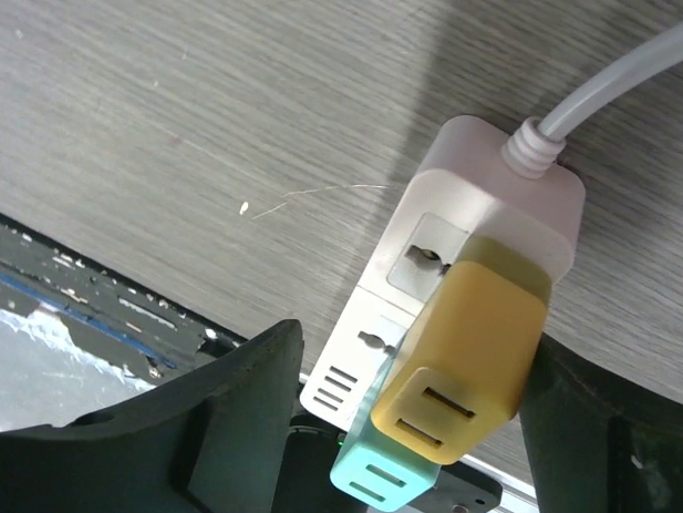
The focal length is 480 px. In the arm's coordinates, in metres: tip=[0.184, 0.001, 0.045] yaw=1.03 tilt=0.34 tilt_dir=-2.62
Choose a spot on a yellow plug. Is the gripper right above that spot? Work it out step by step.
Yellow plug: pixel (448, 399)
Spot straight below the gripper: (411, 310)
Offset right in the image ~ 0.023 m
Offset up in the image ~ 0.020 m, after correcting for the viewing angle (in raw pixels, the point is below the landing spot)
Image right, in the arm's axes = (cos(yaw), sin(yaw)) = (cos(1.03), sin(1.03)) = (0.515, 0.857)
Image up, in the arm's axes = (-sin(yaw), cos(yaw)) = (-0.857, 0.515)
Move = offset right * image right + offset up * image up = 0.023 * (0.515, 0.857) + 0.020 * (-0.857, 0.515) = (-0.005, 0.030) m
Goal = tip + move = (0.184, 0.001) + (-0.005, 0.030) = (0.179, 0.031) m
Length of the move = sqrt((-0.005)**2 + 0.030**2) = 0.030 m
Lined up (within 0.02 m)? 0.030 >= 0.02, so no
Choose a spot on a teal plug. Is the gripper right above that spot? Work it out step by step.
Teal plug: pixel (396, 471)
Spot straight below the gripper: (411, 310)
Offset right in the image ~ 0.008 m, after correcting for the viewing angle (in raw pixels, the point is left of the landing spot)
Offset up in the image ~ -0.030 m
Image right, in the arm's axes = (cos(yaw), sin(yaw)) = (cos(1.03), sin(1.03)) = (0.515, 0.857)
Image up, in the arm's axes = (-sin(yaw), cos(yaw)) = (-0.857, 0.515)
Move = offset right * image right + offset up * image up = 0.008 * (0.515, 0.857) + (-0.030) * (-0.857, 0.515) = (0.030, -0.009) m
Goal = tip + move = (0.184, 0.001) + (0.030, -0.009) = (0.214, -0.008) m
Length of the move = sqrt(0.030**2 + (-0.009)**2) = 0.031 m
Lined up (within 0.02 m)? 0.031 >= 0.02, so no
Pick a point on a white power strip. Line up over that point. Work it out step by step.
White power strip: pixel (468, 196)
Spot straight below the gripper: (411, 310)
Offset right in the image ~ 0.016 m
Offset up in the image ~ 0.047 m
Image right, in the arm's axes = (cos(yaw), sin(yaw)) = (cos(1.03), sin(1.03)) = (0.515, 0.857)
Image up, in the arm's axes = (-sin(yaw), cos(yaw)) = (-0.857, 0.515)
Move = offset right * image right + offset up * image up = 0.016 * (0.515, 0.857) + 0.047 * (-0.857, 0.515) = (-0.032, 0.038) m
Goal = tip + move = (0.184, 0.001) + (-0.032, 0.038) = (0.152, 0.039) m
Length of the move = sqrt((-0.032)**2 + 0.038**2) = 0.050 m
Lined up to begin with (within 0.02 m)? 0.050 >= 0.02, so no
